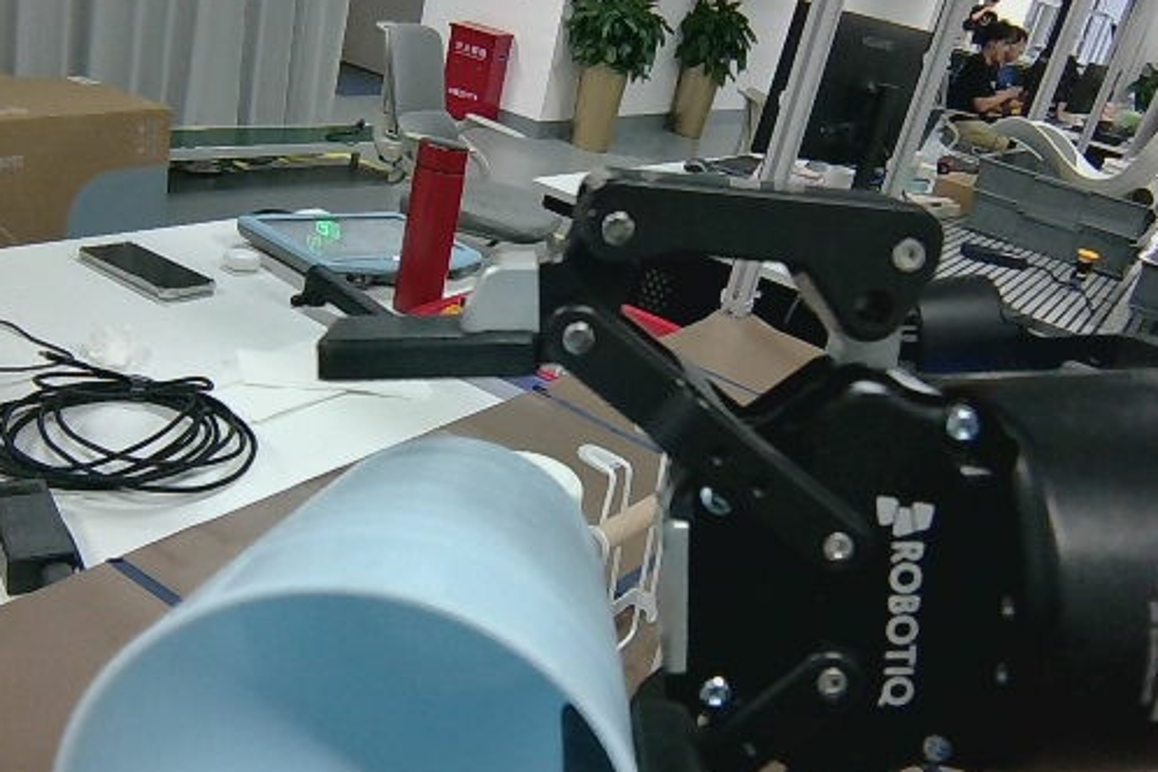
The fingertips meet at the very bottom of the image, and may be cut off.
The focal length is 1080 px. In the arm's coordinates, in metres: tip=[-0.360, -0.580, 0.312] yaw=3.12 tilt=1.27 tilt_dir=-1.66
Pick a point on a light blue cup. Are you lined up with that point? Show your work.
Light blue cup: at (352, 703)
Spot straight below the gripper: below the image
Gap right in the image ≈ -0.046 m
Gap up in the image ≈ 0.026 m
Image right, in the arm's axes = (cos(yaw), sin(yaw)) = (cos(3.12), sin(3.12)) = (-1.000, 0.022)
Image up, in the arm's axes = (-sin(yaw), cos(yaw)) = (-0.022, -1.000)
Move = gap right · image right + gap up · image up = -0.046 · (-1.000, 0.022) + 0.026 · (-0.022, -1.000) = (0.045, -0.027) m
New position = tip + move = (-0.360, -0.580) + (0.045, -0.027) = (-0.315, -0.607) m
Distance to move = √(0.045² + (-0.027)²) = 0.052 m
Lined up (within 0.02 m)? 0.052 ≥ 0.02, so no
